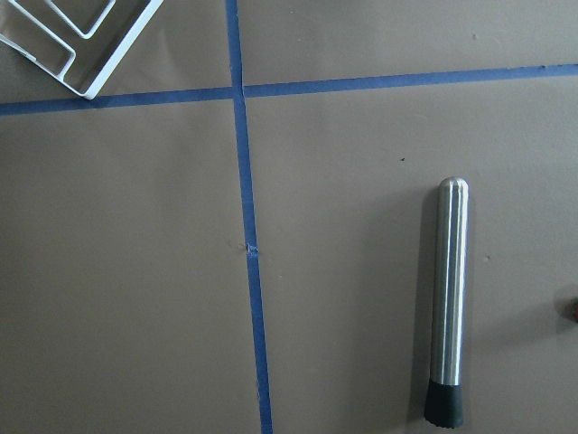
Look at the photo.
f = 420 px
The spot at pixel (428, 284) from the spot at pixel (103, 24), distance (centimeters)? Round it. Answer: 35 centimeters.
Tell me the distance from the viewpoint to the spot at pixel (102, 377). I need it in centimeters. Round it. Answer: 36 centimeters.
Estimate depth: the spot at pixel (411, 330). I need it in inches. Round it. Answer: 15 inches.
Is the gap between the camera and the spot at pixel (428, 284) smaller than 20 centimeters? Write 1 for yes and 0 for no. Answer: 0
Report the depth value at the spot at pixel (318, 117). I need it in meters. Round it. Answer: 0.36 meters.
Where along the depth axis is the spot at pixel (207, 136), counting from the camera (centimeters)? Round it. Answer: 36 centimeters.
